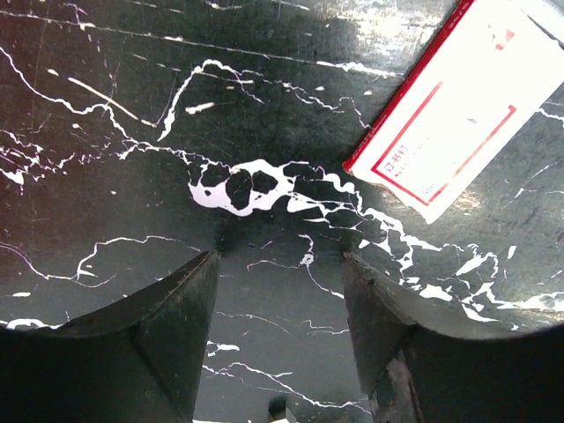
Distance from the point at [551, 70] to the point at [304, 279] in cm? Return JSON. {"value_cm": 11.8}
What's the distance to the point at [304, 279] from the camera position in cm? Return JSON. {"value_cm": 15.9}
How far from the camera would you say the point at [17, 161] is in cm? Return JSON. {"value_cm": 14.6}
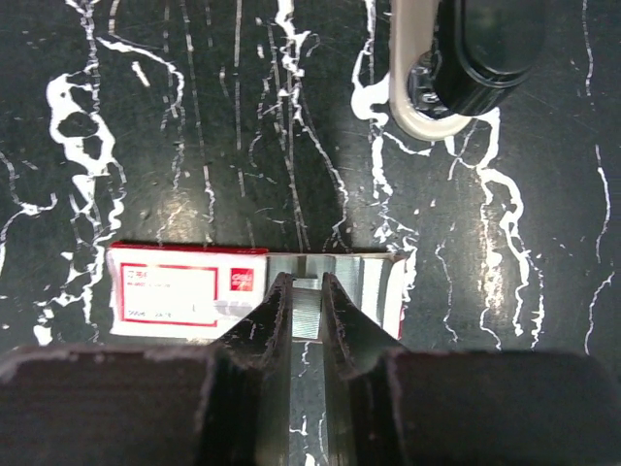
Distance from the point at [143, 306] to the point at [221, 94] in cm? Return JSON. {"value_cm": 9.8}
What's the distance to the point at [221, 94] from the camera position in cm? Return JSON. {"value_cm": 16.3}
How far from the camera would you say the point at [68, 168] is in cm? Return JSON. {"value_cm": 16.6}
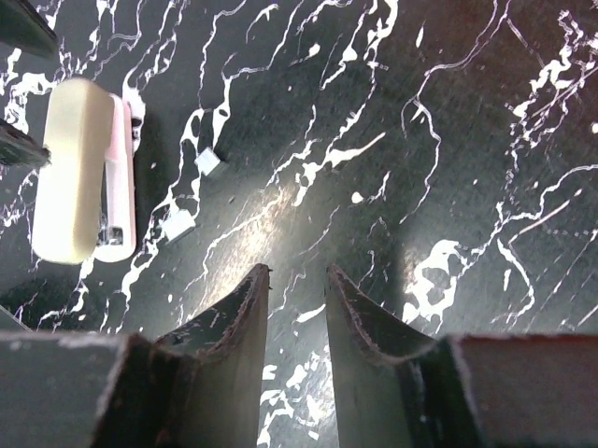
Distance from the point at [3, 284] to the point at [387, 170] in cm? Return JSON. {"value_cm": 27.8}
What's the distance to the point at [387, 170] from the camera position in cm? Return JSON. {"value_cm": 20.6}
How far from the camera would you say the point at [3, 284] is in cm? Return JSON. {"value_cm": 26.0}
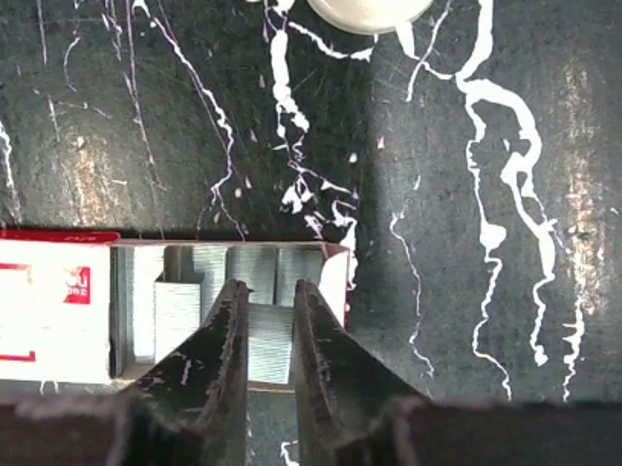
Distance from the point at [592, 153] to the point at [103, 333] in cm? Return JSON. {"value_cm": 13.7}
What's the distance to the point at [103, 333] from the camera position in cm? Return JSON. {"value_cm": 15.6}
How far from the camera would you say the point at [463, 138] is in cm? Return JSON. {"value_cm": 15.8}
